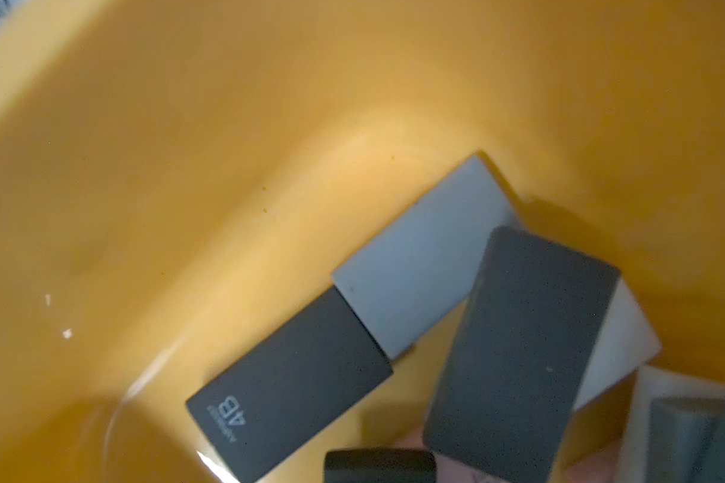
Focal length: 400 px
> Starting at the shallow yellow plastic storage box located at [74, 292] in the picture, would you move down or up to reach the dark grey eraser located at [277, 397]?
down
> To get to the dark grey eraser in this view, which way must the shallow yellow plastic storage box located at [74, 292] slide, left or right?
right
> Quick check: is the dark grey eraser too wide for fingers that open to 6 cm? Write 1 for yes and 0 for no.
0
